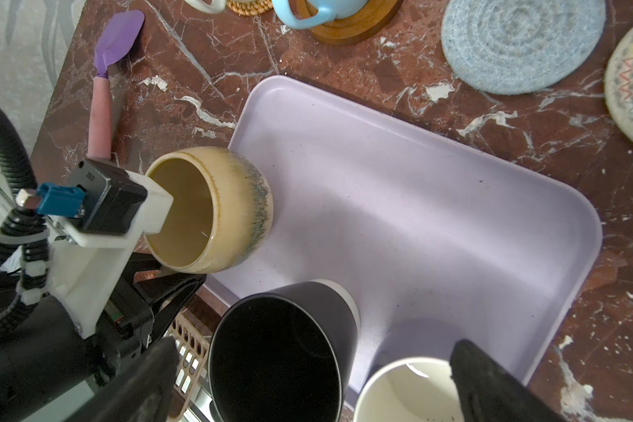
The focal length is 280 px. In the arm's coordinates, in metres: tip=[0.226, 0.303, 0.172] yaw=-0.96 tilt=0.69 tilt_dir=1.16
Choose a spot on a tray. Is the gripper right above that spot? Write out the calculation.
Tray: at (450, 236)
Where the gripper would land: (379, 273)
Offset right in the image ≈ 0.056 m
Offset up in the image ≈ 0.030 m
Image right, in the arm's axes = (cos(yaw), sin(yaw)) = (cos(-0.96), sin(-0.96)) = (0.574, -0.819)
Image up, in the arm's axes = (-sin(yaw), cos(yaw)) = (0.819, 0.574)
Move = offset right × image right + offset up × image up = 0.056 × (0.574, -0.819) + 0.030 × (0.819, 0.574) = (0.057, -0.029) m
Target = tip + move = (0.226, 0.303) + (0.057, -0.029) = (0.283, 0.274) m
Distance to move = √(0.057² + (-0.029)²) = 0.064 m
Lined up (within 0.02 m)? 0.064 ≥ 0.02, so no
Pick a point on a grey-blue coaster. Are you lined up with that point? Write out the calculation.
Grey-blue coaster: at (526, 10)
Where the gripper would land: (379, 273)
Offset right in the image ≈ 0.118 m
Offset up in the image ≈ 0.193 m
Image right, in the arm's axes = (cos(yaw), sin(yaw)) = (cos(-0.96), sin(-0.96)) = (0.574, -0.819)
Image up, in the arm's axes = (-sin(yaw), cos(yaw)) = (0.819, 0.574)
Move = offset right × image right + offset up × image up = 0.118 × (0.574, -0.819) + 0.193 × (0.819, 0.574) = (0.226, 0.014) m
Target = tip + move = (0.226, 0.303) + (0.226, 0.014) = (0.452, 0.317) m
Distance to move = √(0.226² + 0.014²) = 0.226 m
Lined up (within 0.02 m)? 0.226 ≥ 0.02, so no
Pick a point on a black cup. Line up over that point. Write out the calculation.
Black cup: at (284, 340)
Where the gripper would land: (379, 273)
Offset right in the image ≈ -0.081 m
Offset up in the image ≈ -0.054 m
Image right, in the arm's axes = (cos(yaw), sin(yaw)) = (cos(-0.96), sin(-0.96)) = (0.574, -0.819)
Image up, in the arm's axes = (-sin(yaw), cos(yaw)) = (0.819, 0.574)
Move = offset right × image right + offset up × image up = -0.081 × (0.574, -0.819) + (-0.054) × (0.819, 0.574) = (-0.091, 0.035) m
Target = tip + move = (0.226, 0.303) + (-0.091, 0.035) = (0.135, 0.338) m
Distance to move = √((-0.091)² + 0.035²) = 0.097 m
Lined up before the move (within 0.02 m)? 0.097 ≥ 0.02, so no
